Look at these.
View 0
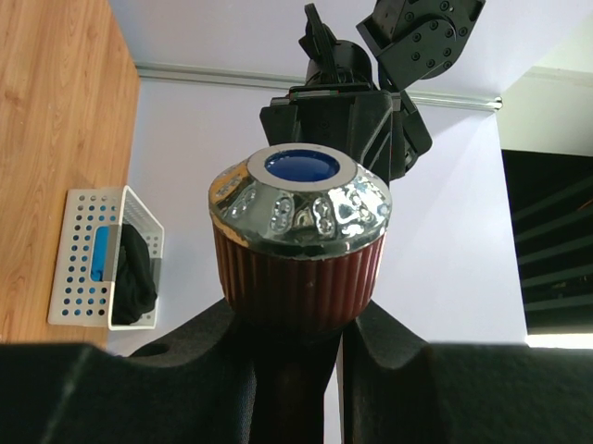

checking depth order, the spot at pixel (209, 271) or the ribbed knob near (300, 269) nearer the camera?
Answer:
ribbed knob near (300, 269)
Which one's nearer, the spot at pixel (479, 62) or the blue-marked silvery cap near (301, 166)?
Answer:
blue-marked silvery cap near (301, 166)
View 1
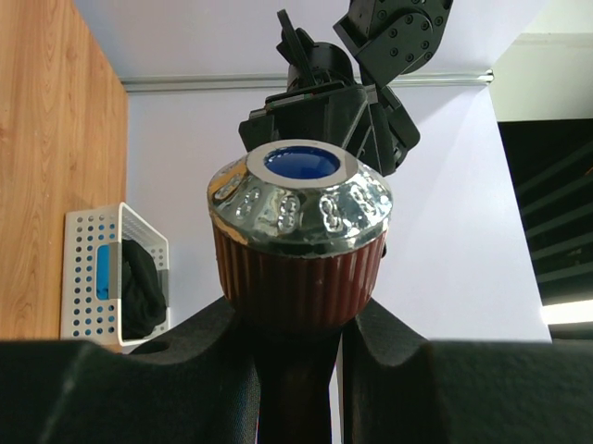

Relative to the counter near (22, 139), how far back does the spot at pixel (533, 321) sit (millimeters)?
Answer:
377
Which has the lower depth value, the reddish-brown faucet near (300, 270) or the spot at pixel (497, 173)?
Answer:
reddish-brown faucet near (300, 270)
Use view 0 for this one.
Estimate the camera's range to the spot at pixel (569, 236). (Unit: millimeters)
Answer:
2193
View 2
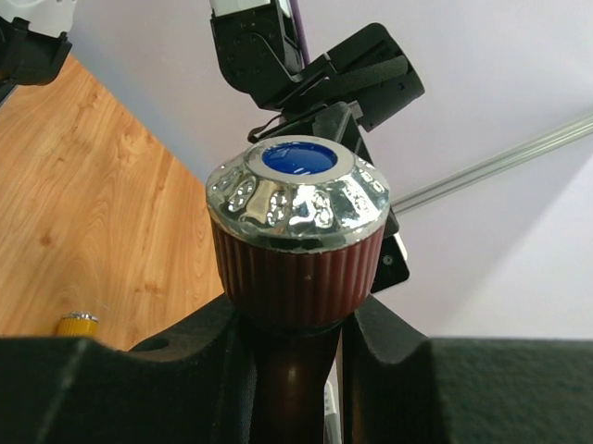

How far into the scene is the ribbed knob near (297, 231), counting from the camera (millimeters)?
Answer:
70
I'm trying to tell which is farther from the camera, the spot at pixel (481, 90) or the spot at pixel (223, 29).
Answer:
spot at pixel (481, 90)
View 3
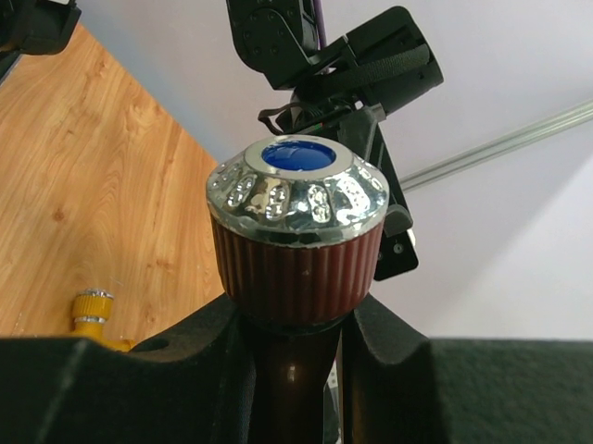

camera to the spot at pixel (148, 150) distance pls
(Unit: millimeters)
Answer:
683
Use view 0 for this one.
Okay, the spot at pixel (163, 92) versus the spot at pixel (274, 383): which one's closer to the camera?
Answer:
spot at pixel (274, 383)
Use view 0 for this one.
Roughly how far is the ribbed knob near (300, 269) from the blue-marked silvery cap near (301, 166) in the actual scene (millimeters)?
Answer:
26
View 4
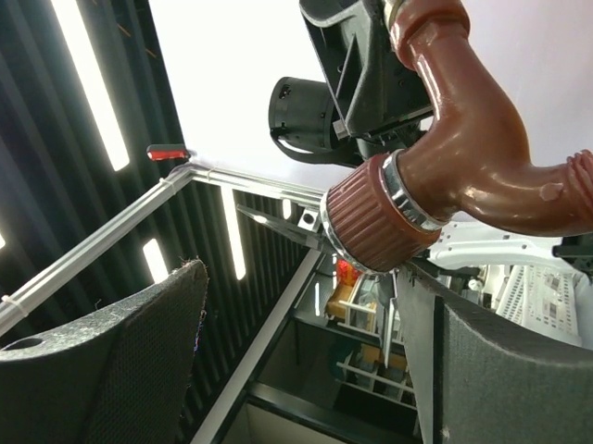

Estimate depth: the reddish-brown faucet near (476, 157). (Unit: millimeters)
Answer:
110
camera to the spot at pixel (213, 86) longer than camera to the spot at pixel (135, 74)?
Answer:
No.
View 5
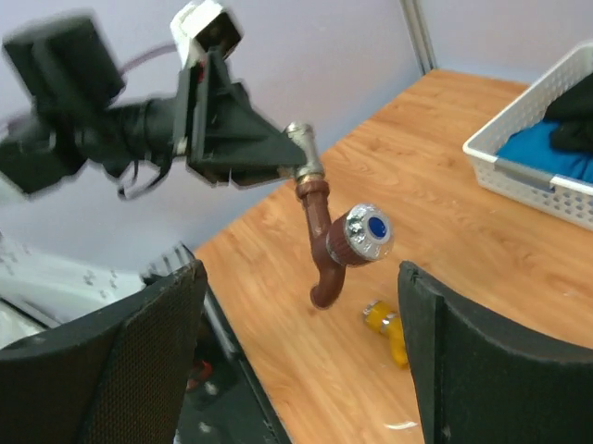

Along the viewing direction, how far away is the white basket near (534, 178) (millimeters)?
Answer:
472
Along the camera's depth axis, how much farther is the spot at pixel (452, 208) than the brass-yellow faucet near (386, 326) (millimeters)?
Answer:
119
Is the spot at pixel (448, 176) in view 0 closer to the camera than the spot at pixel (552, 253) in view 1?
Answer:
Yes.
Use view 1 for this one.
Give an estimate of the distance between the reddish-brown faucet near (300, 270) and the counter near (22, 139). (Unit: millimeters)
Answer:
567
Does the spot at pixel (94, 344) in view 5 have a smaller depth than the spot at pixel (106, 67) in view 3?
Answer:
Yes.
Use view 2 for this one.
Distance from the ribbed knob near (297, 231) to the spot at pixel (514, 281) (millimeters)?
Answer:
849
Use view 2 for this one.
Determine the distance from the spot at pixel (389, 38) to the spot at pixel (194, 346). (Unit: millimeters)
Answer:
299
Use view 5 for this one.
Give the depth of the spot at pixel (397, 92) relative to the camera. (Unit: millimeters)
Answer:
964
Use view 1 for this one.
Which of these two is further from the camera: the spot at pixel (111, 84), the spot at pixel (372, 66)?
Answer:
spot at pixel (111, 84)
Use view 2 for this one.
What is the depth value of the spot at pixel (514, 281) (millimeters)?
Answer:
783
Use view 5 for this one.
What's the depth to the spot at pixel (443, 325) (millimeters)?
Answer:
95
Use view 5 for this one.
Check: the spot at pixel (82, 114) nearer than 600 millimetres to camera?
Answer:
Yes.
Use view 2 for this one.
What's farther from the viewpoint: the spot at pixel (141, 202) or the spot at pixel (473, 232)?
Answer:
spot at pixel (473, 232)
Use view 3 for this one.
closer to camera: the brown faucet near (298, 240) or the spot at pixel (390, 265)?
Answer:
brown faucet near (298, 240)
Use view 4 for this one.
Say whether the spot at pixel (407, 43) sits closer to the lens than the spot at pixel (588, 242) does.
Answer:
Yes.
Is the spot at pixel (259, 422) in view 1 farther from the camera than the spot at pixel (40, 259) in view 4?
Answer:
No.
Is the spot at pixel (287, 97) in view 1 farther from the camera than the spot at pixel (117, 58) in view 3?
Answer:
No.
